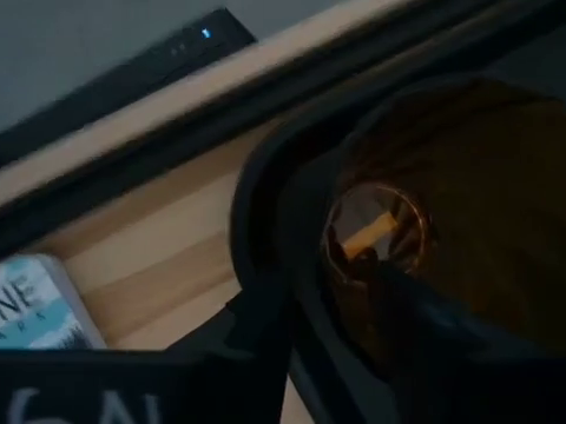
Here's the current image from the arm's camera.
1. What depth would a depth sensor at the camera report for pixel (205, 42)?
about 57.5 cm
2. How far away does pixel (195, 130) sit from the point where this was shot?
about 19.6 cm
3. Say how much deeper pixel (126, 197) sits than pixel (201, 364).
about 16.7 cm
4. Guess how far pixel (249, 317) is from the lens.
about 7.0 cm
